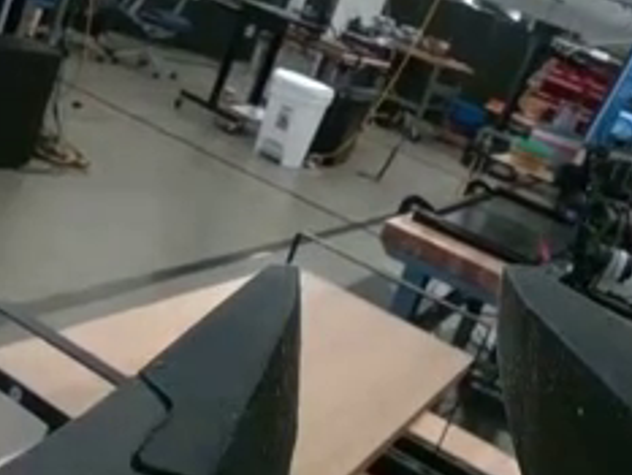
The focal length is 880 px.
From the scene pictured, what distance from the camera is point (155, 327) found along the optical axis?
24.10 inches

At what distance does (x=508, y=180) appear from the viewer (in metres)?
2.526

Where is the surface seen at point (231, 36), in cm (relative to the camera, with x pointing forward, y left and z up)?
(571.4, 55.3, 132.9)

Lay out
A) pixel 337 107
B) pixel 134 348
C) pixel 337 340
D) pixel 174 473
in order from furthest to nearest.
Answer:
pixel 337 107 → pixel 337 340 → pixel 134 348 → pixel 174 473

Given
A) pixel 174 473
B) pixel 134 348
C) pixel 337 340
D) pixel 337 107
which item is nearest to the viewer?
pixel 174 473

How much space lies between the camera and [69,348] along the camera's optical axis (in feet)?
1.650

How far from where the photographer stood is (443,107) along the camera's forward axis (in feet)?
18.370

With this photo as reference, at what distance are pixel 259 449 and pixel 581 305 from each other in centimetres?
3.8

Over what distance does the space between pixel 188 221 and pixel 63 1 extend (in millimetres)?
1516

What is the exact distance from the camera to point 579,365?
81 millimetres

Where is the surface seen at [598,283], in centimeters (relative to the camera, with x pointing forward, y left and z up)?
(192.4, -61.7, -9.8)

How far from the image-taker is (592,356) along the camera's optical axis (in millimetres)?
80

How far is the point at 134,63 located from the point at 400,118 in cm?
190.5

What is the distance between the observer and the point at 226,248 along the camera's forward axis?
424.0 centimetres

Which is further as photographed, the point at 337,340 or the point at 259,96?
the point at 259,96

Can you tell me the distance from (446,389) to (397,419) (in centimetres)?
10.2

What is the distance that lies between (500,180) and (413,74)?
322.7 centimetres

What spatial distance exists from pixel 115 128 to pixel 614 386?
18.122ft

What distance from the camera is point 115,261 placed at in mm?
3610

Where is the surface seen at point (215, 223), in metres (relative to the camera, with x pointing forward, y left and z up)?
(4.520, 0.510, 0.078)

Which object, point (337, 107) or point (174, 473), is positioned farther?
point (337, 107)

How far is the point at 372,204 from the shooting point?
5.227 metres
